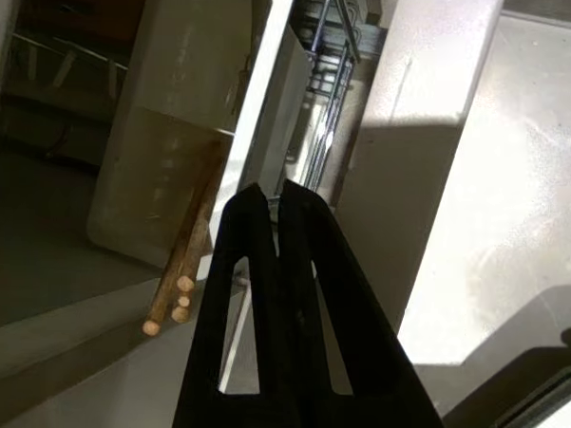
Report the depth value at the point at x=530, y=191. About 0.856 m
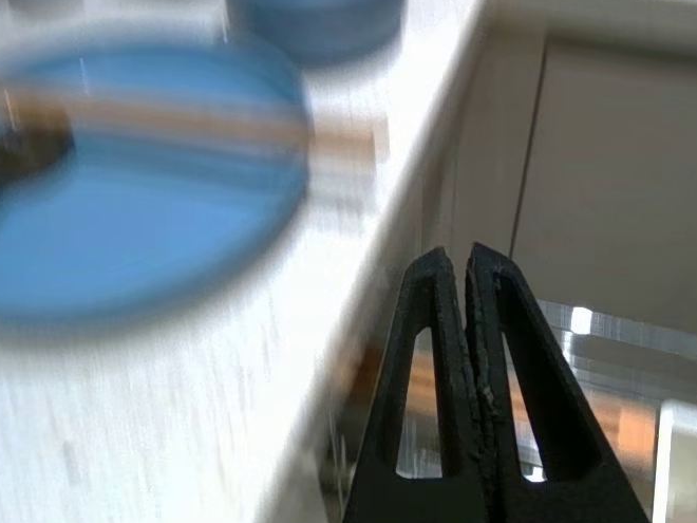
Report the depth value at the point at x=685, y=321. About 0.712 m
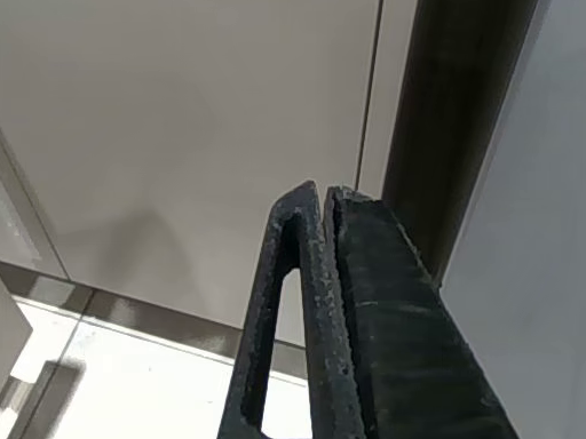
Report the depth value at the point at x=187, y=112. About 0.521 m
